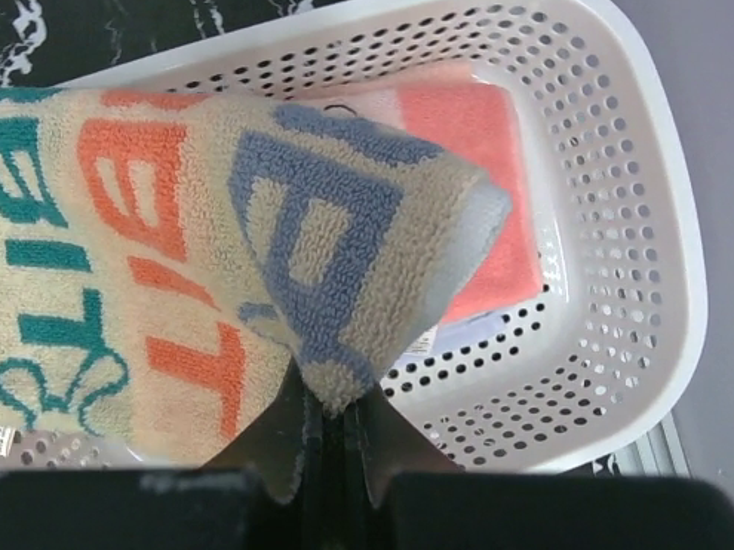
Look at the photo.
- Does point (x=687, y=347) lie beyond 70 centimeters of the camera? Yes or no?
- no
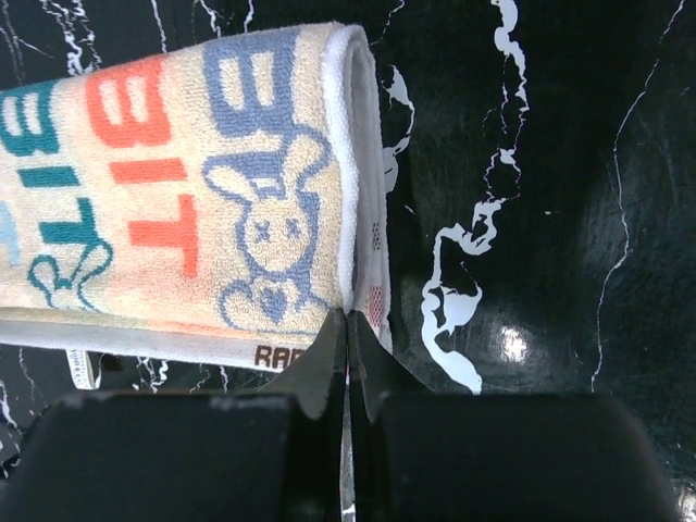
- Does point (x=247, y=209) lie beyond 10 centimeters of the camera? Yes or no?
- yes
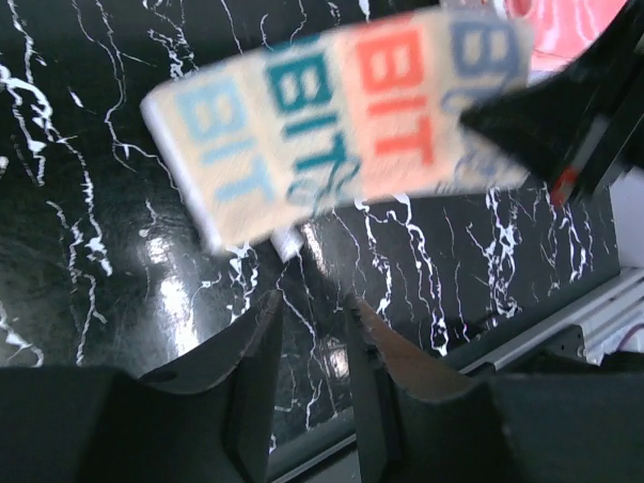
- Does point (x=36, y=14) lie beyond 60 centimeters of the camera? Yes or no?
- no
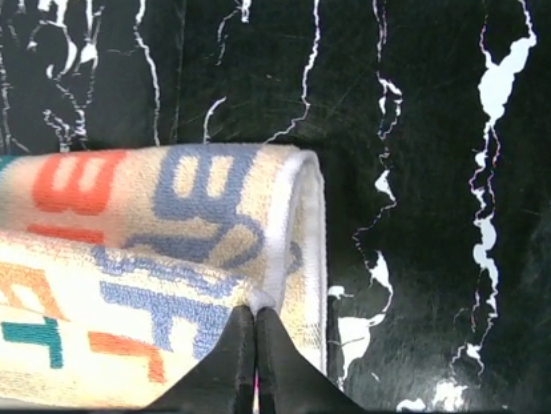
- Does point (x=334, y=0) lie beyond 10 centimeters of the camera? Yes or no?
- yes
